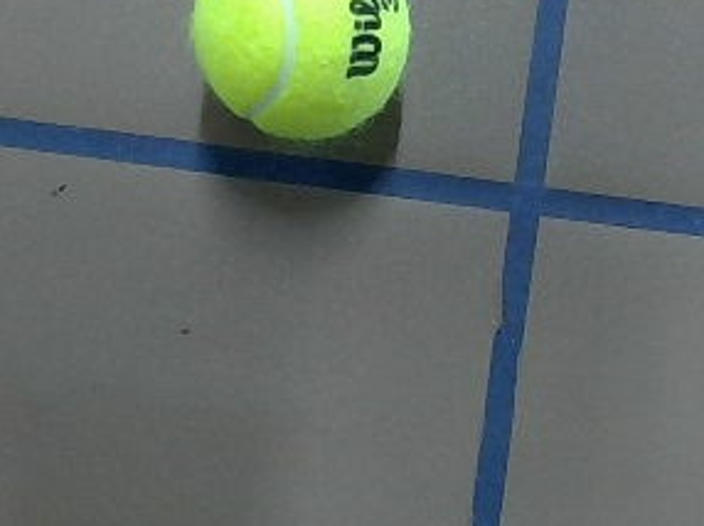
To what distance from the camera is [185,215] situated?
0.393m

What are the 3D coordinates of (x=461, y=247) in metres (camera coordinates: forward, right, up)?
(0.387, 0.037, 0.005)

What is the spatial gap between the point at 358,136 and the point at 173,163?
0.064 metres

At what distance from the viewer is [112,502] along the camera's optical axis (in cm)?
38.4

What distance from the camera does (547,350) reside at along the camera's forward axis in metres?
0.383

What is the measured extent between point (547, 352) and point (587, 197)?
0.180 feet

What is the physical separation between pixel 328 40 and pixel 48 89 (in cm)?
11.8

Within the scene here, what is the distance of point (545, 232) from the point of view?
0.387 metres

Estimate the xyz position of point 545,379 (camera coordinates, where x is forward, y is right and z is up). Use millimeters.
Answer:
(382, 65, -40)

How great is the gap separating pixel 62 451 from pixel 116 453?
0.060 feet

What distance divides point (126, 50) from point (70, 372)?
112 mm

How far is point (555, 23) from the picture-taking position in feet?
1.292

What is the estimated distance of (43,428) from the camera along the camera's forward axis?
38.7 cm

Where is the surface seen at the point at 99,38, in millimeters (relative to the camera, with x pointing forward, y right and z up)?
(400, -87, 77)

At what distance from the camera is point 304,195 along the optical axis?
1.284 ft

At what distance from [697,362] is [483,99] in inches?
4.55

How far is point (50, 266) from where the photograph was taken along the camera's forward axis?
0.392 metres

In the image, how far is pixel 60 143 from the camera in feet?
1.301
